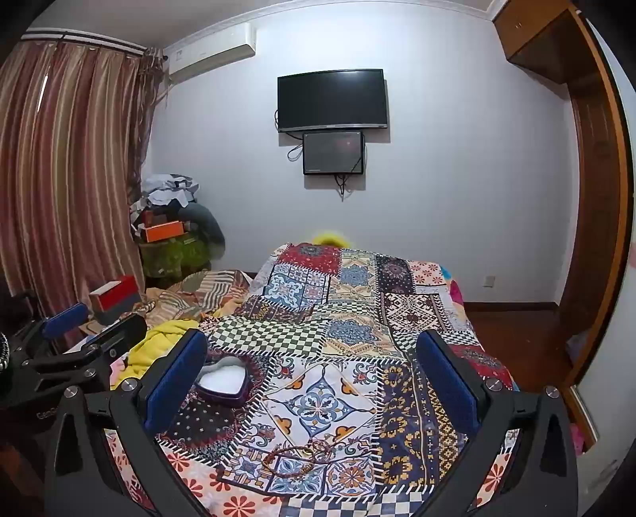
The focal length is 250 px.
Question: What's the camera's distance to the spot at (x=153, y=376)?
(a) 6.9 cm (b) 4.0 cm (c) 11.7 cm (d) 2.4 cm
Answer: a

Question: Looking at this photo, is the spot at (x=279, y=350) or the spot at (x=128, y=98) farther from where the picture was taken?
(a) the spot at (x=128, y=98) (b) the spot at (x=279, y=350)
Answer: a

Question: What's the distance from my viewpoint to the spot at (x=260, y=434)?
(a) 29.1 cm (b) 13.4 cm
Answer: a

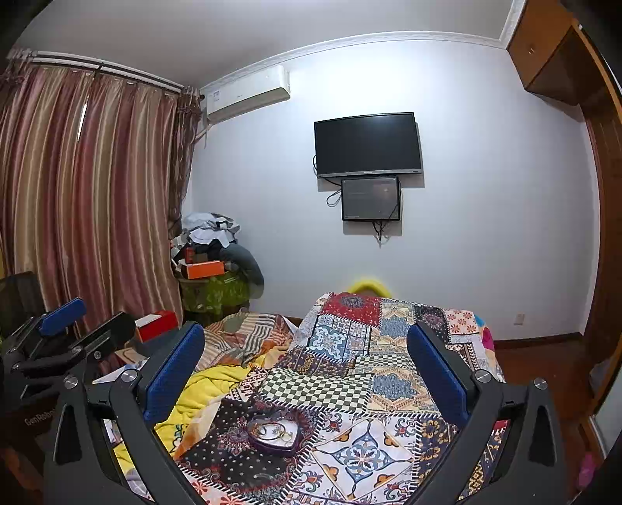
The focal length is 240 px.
Question: What's the camera's distance to the spot at (x=430, y=102)?
(a) 61.2 cm (b) 611.2 cm (c) 283.7 cm (d) 131.7 cm
Answer: d

Question: Looking at this photo, is the spot at (x=248, y=335) or the spot at (x=407, y=378) farther from where the picture was taken?
(a) the spot at (x=407, y=378) (b) the spot at (x=248, y=335)
Answer: b

Question: What's the distance from my viewpoint to the spot at (x=292, y=300)?
(a) 335.6 cm (b) 193.4 cm
Answer: b

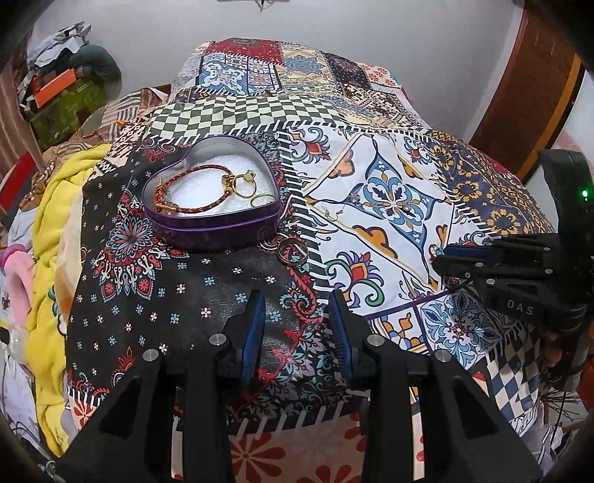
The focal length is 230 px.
Question: What's the camera's distance to the spot at (x=255, y=177)?
(a) 50.3 cm (b) 28.6 cm (c) 16.2 cm (d) 9.2 cm
Answer: c

Question: Looking at this photo, is the spot at (x=267, y=433) or the spot at (x=302, y=227) farther from where the picture was taken?
(a) the spot at (x=302, y=227) (b) the spot at (x=267, y=433)
Answer: a

Question: What's the distance from my viewpoint to the spot at (x=246, y=181)?
(a) 16.1 cm (b) 31.9 cm
Answer: a

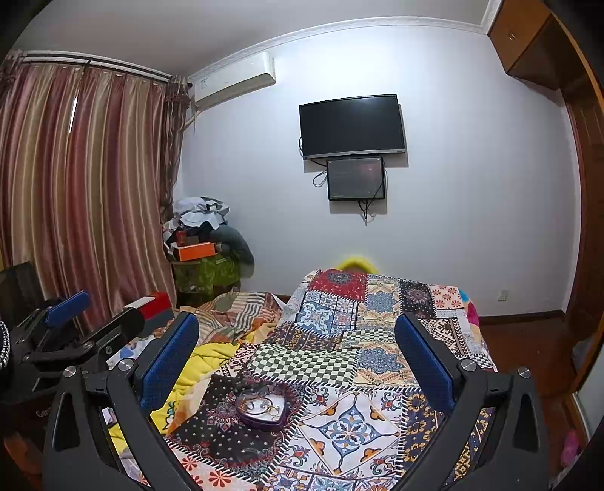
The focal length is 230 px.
Question: What's the camera's distance to the spot at (x=393, y=357)?
(a) 52.9 cm (b) 136.4 cm (c) 84.9 cm (d) 32.9 cm
Answer: a

Question: Looking at this photo, is the spot at (x=474, y=136) or the spot at (x=245, y=62) farther from where the picture was taken?
(a) the spot at (x=474, y=136) (b) the spot at (x=245, y=62)
Answer: b

Question: What's the distance from my viewpoint to the spot at (x=406, y=237)?
(a) 43.9 cm (b) 23.7 cm (c) 150.0 cm (d) 81.1 cm
Answer: c

